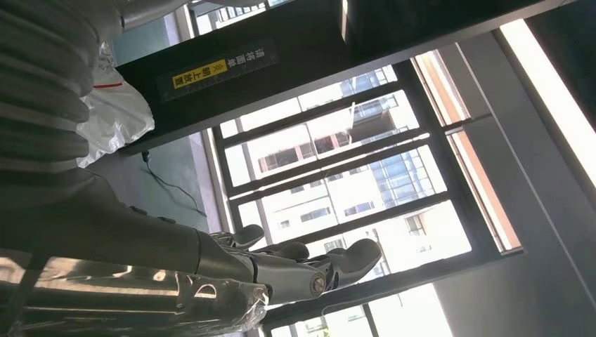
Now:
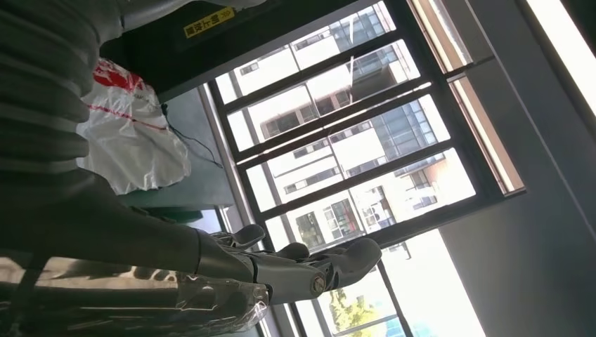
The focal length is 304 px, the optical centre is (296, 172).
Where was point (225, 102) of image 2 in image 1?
[225, 136]
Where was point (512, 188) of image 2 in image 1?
[508, 246]
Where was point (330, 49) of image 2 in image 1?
[334, 93]
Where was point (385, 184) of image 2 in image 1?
[379, 227]
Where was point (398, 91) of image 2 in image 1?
[398, 139]
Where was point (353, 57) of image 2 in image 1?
[354, 103]
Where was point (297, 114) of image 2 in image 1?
[296, 150]
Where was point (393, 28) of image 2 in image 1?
[394, 79]
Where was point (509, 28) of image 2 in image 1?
[507, 88]
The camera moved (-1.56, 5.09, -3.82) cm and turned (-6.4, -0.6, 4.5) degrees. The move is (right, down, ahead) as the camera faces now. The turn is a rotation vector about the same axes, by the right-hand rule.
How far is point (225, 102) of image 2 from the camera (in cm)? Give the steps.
Match in image 1: (225, 136)
Lens distortion: small
Corrected for the turn = (225, 136) rotated by (6.4, 0.6, -4.5) degrees = (223, 107)
Parallax in y = 107 - 102 = 5 px, too small to triangulate
Depth ≈ 290.3 cm
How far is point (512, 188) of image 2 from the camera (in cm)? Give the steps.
Match in image 1: (508, 246)
Lens distortion: small
Corrected for the turn = (508, 246) rotated by (6.4, 0.6, -4.5) degrees = (513, 195)
Parallax in y = 195 - 188 = 7 px, too small to triangulate
Depth ≈ 233.0 cm
